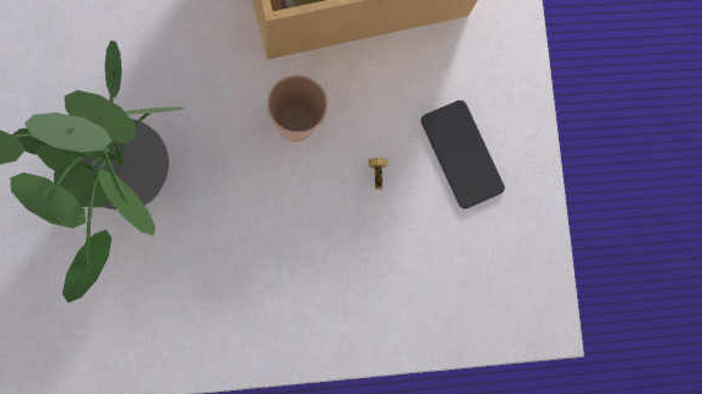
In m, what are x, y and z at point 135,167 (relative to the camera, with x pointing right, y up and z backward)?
(-0.272, 0.038, -1.291)

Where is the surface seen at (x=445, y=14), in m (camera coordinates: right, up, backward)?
(0.134, 0.259, -1.431)

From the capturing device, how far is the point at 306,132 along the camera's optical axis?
1315mm

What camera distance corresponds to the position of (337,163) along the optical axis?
142.1 cm

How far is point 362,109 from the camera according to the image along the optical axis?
4.711 ft

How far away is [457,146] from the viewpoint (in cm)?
143.0

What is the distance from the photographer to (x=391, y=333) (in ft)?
4.57

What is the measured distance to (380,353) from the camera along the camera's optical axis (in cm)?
138.6

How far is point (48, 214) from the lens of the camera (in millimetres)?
1032

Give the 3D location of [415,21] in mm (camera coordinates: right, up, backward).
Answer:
(92, 249, -1431)

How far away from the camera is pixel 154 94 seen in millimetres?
1416

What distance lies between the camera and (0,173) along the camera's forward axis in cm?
138.3
